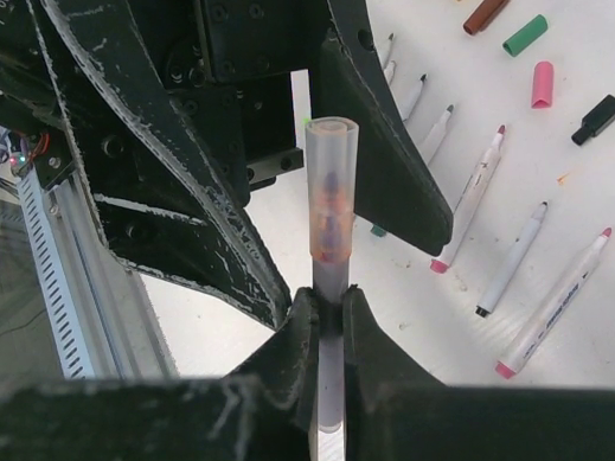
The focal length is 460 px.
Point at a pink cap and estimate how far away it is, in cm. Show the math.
Position in the image: (543, 70)
Opposite edges: (541, 107), (545, 61)
Span in pixels = √((545 - 541)² + (107 - 61)²) = 46 px
Physical span ≈ 3.2 cm
Distance = focal length × physical span / span in pixels = 460 × 3.2 / 46 = 32.0 cm
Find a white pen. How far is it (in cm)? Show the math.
Position in the image: (553, 306)
Opposite edges: (502, 374), (611, 229)
Span in pixels = √((611 - 502)² + (374 - 229)²) = 181 px
Physical span ≈ 11.0 cm
Distance = focal length × physical span / span in pixels = 460 × 11.0 / 181 = 28.0 cm
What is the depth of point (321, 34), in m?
0.167
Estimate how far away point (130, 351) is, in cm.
42.4
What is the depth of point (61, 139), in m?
0.530
